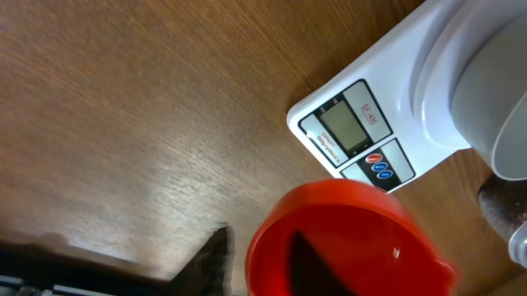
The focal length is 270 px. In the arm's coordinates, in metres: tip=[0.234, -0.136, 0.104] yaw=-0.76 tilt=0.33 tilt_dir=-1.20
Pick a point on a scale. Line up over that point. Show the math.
Scale: at (372, 123)
Where the gripper would land: (213, 106)
Offset right in the picture ≈ 0.119 m
Offset up in the picture ≈ -0.019 m
Picture right, in the arm's axes = (cos(yaw), sin(yaw)) = (cos(-0.76), sin(-0.76)) = (0.725, -0.689)
Picture up, in the arm's axes = (-sin(yaw), cos(yaw)) = (0.689, 0.725)
Move = offset right × picture right + offset up × picture up = 0.119 × (0.725, -0.689) + (-0.019) × (0.689, 0.725) = (0.073, -0.096) m
Target = tip + move = (0.234, -0.136) + (0.073, -0.096) = (0.307, -0.232) m
Distance to move = √(0.073² + (-0.096)²) = 0.121 m
Lined up before the move (within 0.02 m)? 0.121 ≥ 0.02, so no
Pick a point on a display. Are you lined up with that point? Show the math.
Display: at (339, 120)
Where the gripper would land: (213, 106)
Offset right in the picture ≈ 0.091 m
Offset up in the picture ≈ -0.014 m
Picture right, in the arm's axes = (cos(yaw), sin(yaw)) = (cos(-0.76), sin(-0.76)) = (0.725, -0.689)
Picture up, in the arm's axes = (-sin(yaw), cos(yaw)) = (0.689, 0.725)
Move = offset right × picture right + offset up × picture up = 0.091 × (0.725, -0.689) + (-0.014) × (0.689, 0.725) = (0.056, -0.073) m
Target = tip + move = (0.234, -0.136) + (0.056, -0.073) = (0.290, -0.209) m
Distance to move = √(0.056² + (-0.073)²) = 0.092 m
Lined up (within 0.02 m)? 0.092 ≥ 0.02, so no
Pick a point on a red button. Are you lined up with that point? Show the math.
Red button: at (374, 157)
Where the gripper would land: (213, 106)
Offset right in the picture ≈ 0.134 m
Offset up in the picture ≈ -0.056 m
Picture right, in the arm's axes = (cos(yaw), sin(yaw)) = (cos(-0.76), sin(-0.76)) = (0.725, -0.689)
Picture up, in the arm's axes = (-sin(yaw), cos(yaw)) = (0.689, 0.725)
Move = offset right × picture right + offset up × picture up = 0.134 × (0.725, -0.689) + (-0.056) × (0.689, 0.725) = (0.059, -0.133) m
Target = tip + move = (0.234, -0.136) + (0.059, -0.133) = (0.293, -0.269) m
Distance to move = √(0.059² + (-0.133)²) = 0.145 m
Lined up (within 0.02 m)? 0.145 ≥ 0.02, so no
